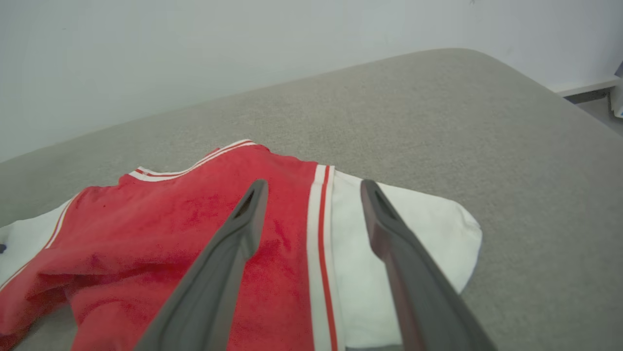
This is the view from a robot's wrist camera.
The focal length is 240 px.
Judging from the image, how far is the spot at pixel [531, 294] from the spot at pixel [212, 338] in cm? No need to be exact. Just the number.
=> 18
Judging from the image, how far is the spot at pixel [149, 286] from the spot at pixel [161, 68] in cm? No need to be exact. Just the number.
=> 52
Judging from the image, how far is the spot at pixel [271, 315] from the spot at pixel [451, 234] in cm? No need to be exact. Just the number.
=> 13
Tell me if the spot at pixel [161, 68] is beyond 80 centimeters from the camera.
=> No.
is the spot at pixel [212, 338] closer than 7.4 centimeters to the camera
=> Yes.
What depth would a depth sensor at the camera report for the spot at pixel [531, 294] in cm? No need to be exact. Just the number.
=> 14
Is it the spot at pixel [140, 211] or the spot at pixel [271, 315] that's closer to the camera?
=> spot at pixel [271, 315]
